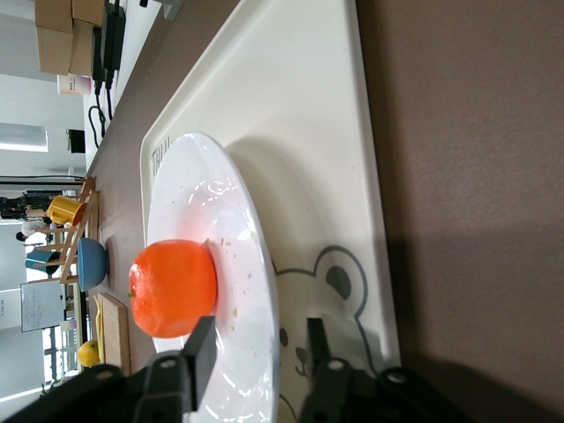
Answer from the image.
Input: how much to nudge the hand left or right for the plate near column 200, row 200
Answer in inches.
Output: Left 2.1 inches
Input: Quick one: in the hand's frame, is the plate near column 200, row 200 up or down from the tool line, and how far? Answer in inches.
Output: Up 2.3 inches
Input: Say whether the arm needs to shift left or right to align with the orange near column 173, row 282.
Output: Left
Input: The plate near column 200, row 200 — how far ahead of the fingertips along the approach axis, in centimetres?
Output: Roughly 10.9 centimetres
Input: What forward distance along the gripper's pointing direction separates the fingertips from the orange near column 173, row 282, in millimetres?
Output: Roughly 76 millimetres
